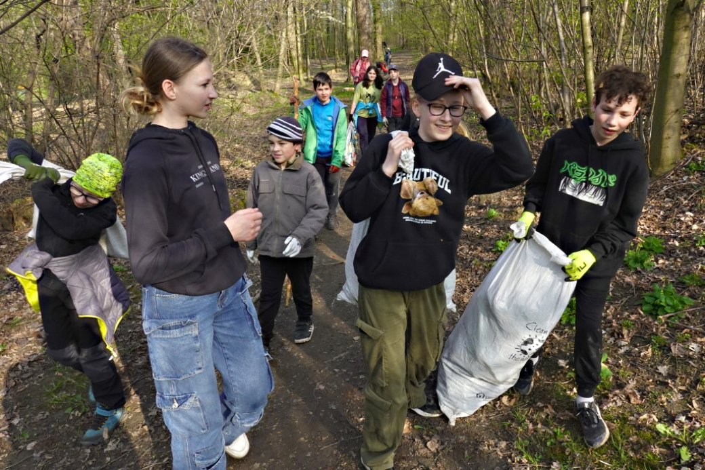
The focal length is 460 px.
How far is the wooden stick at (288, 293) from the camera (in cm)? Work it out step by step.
Endpoints: (287, 276), (288, 306)
True span ≈ 30.7 cm
Span in pixels = √((288 − 287)² + (306 − 276)²) = 30 px
Distance = focal length × true span / span in pixels = 460 × 30.7 / 30 = 470.7 cm
